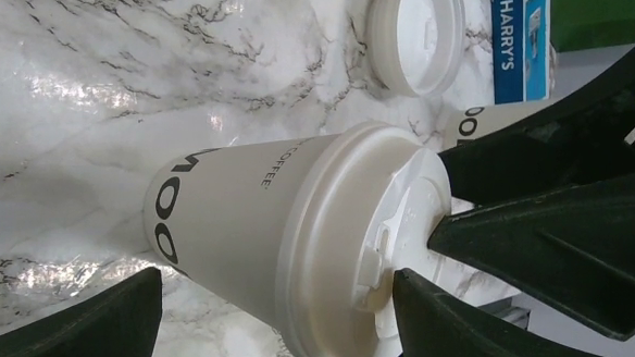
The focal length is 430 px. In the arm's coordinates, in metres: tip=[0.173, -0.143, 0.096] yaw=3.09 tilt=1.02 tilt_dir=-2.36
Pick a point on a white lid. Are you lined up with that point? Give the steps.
White lid: pixel (416, 26)
Where the gripper would land, going straight down: (277, 276)
Gap right in the picture ~ 0.209 m
Gap up in the picture ~ 0.130 m
Picture right, in the arm's axes = (cos(yaw), sin(yaw)) = (cos(3.09), sin(3.09)) = (-0.999, 0.052)
Picture up, in the arm's axes = (-sin(yaw), cos(yaw)) = (-0.052, -0.999)
Move = gap right * picture right + gap up * picture up = 0.209 * (-0.999, 0.052) + 0.130 * (-0.052, -0.999) = (-0.216, -0.119) m
New position = tip + move = (0.173, -0.143) + (-0.216, -0.119) = (-0.043, -0.262) m
Distance to move = sqrt((-0.216)**2 + (-0.119)**2) = 0.247 m
Lined up (within 0.02 m)? 0.247 >= 0.02, so no
